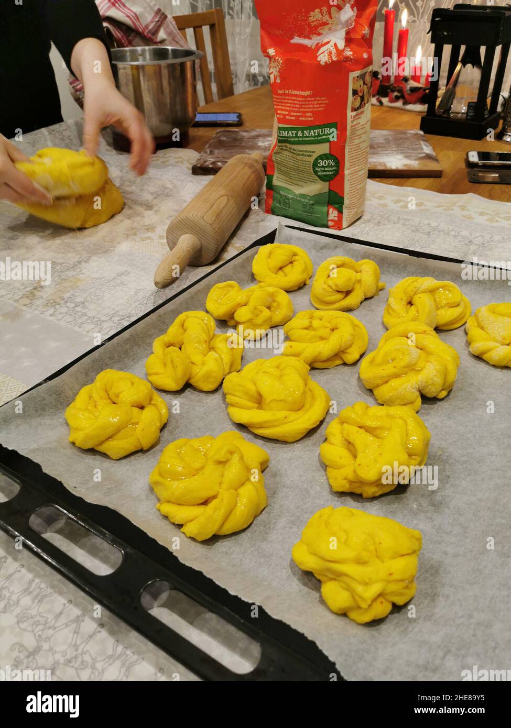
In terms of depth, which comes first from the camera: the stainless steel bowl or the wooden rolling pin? the wooden rolling pin
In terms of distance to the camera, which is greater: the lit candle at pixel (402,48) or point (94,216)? the lit candle at pixel (402,48)
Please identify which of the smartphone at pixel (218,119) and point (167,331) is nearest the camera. point (167,331)
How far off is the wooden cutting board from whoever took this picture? 1.47m
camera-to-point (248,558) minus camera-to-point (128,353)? -0.19m
